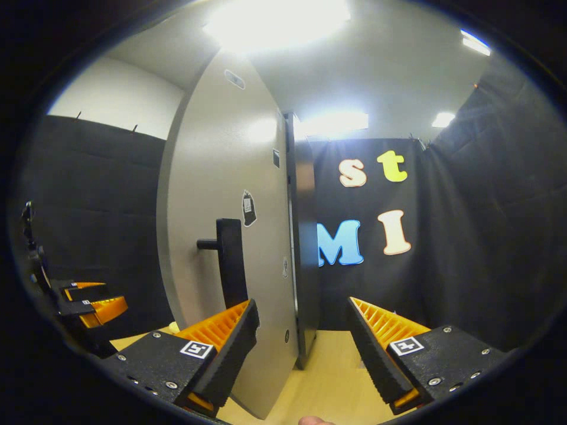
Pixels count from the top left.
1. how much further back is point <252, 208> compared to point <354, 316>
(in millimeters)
172 millimetres.
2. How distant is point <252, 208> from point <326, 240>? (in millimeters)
809 millimetres.
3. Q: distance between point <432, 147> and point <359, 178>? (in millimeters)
627 millimetres.
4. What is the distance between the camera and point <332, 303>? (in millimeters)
864 millimetres.
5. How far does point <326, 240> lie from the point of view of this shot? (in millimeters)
1020 millimetres.
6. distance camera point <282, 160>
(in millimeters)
454 millimetres.
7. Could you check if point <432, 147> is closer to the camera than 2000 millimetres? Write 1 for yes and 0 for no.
1
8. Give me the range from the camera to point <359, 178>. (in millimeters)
1179 millimetres.
